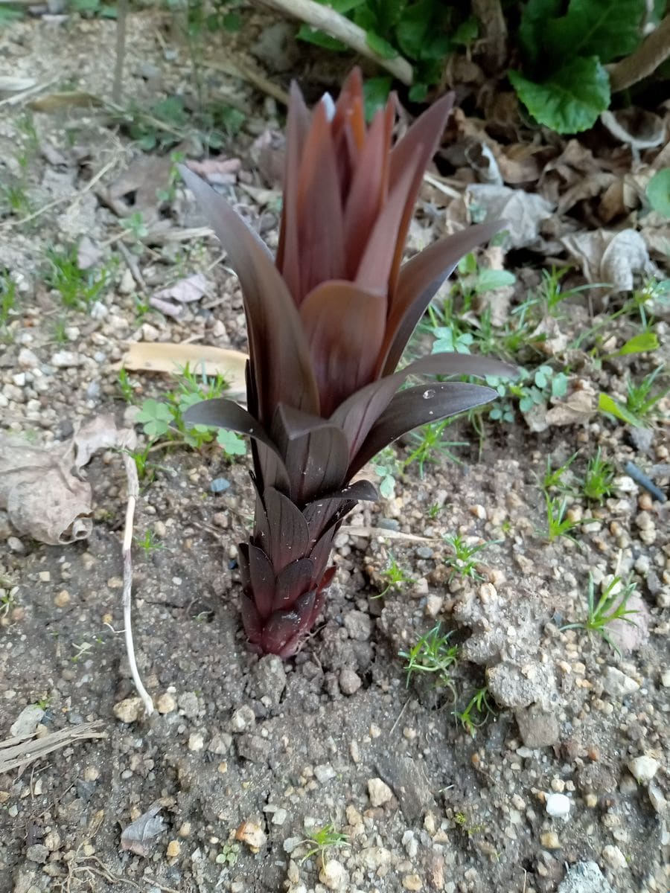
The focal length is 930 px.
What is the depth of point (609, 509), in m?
0.380
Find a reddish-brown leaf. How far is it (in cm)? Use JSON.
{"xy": [262, 309], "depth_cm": 23.1}
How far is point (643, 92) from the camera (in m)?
0.500
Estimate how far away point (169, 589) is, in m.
0.340
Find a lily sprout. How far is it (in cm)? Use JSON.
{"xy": [333, 342], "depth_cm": 22.6}
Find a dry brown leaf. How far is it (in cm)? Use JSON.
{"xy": [187, 356], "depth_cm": 40.5}
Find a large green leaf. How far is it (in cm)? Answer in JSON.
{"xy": [566, 95], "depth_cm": 46.8}
